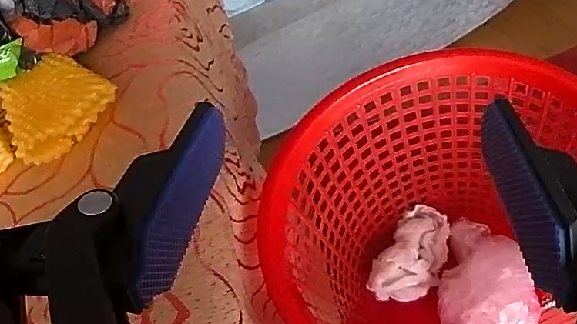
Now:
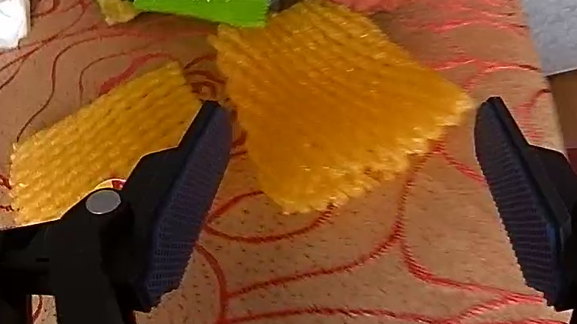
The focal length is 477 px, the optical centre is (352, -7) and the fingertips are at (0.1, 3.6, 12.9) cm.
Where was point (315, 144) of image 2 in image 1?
[38, 127]
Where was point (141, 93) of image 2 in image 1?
out of view
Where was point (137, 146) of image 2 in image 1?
out of view
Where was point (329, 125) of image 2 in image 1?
[49, 119]
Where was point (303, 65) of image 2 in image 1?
[39, 92]
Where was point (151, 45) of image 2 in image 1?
out of view
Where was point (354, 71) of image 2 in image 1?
[61, 87]
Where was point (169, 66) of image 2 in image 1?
out of view
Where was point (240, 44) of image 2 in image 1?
[9, 90]
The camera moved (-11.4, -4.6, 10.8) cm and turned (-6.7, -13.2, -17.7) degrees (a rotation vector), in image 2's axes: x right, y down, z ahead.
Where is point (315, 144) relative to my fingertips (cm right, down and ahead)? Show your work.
In image 1: (38, 127)
Lens distortion: noticeable, but triangulation still works here
Corrected for the turn = (38, 127) rotated by (6.7, 13.2, 17.7) degrees = (165, -15)
Disparity in y = -15 - 144 = -159 px
Pixels from centre = -15 - (-7) = -8 px
Depth = (focal length * move down - pixels from centre * move ahead) / disparity = (477 * (-4.6) - (-8) * 10.8) / (-159) = (-2194.2 - (-86.4)) / (-159) = -2107.8 / (-159) = 13.3 cm
Right of the camera: about -1.1 cm
Down from the camera: about 4.4 cm
From the fingertips = (right, down, depth) - fingertips = (-1.1, 4.4, 13.3) - (0.1, 3.6, 12.9) = (-1.2, 0.8, 0.4) cm
Between the fingers? yes
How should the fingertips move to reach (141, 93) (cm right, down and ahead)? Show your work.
In image 1: out of view, so can't triangulate
Estimated depth: about 15.2 cm
Right of the camera: about -7.4 cm
Down from the camera: about 3.5 cm
From the fingertips = (right, down, depth) - fingertips = (-7.4, 3.5, 15.2) - (0.1, 3.6, 12.9) = (-7.5, -0.1, 2.3) cm
Between the fingers? no
